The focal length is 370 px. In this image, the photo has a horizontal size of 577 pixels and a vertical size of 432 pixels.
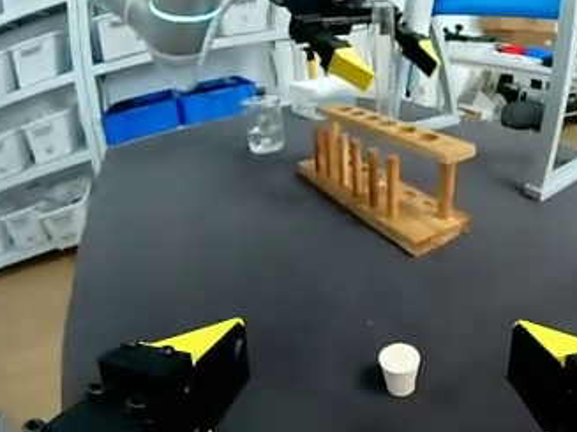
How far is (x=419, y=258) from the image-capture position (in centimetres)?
29.3

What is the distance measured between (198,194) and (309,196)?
0.496 ft

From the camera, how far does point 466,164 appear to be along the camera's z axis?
1.475 feet

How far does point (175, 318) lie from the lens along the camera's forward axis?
0.27 meters

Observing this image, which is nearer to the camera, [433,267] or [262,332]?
[262,332]

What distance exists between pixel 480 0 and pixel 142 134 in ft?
5.75

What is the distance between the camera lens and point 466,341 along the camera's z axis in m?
0.20

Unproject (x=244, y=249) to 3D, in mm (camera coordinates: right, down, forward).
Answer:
(-42, 31, 348)

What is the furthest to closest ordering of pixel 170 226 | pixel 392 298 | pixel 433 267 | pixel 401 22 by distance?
pixel 170 226
pixel 401 22
pixel 433 267
pixel 392 298

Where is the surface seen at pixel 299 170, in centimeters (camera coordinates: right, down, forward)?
(1.4, -6.1, 49.5)

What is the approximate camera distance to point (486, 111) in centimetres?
264.1

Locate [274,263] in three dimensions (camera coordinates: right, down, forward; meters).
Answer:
(-0.013, 0.041, 0.320)

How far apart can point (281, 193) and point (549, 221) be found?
30.4 cm

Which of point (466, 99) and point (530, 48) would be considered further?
point (466, 99)

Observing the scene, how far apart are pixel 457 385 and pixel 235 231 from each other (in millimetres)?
262

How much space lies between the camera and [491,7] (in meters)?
0.36

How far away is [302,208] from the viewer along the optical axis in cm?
40.3

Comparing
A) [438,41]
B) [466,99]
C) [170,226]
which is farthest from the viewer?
[466,99]

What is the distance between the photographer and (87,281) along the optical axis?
33.0 cm

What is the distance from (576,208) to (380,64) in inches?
10.23

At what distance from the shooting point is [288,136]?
0.66m

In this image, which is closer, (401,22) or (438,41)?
(401,22)

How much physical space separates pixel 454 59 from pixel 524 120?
91.8 cm
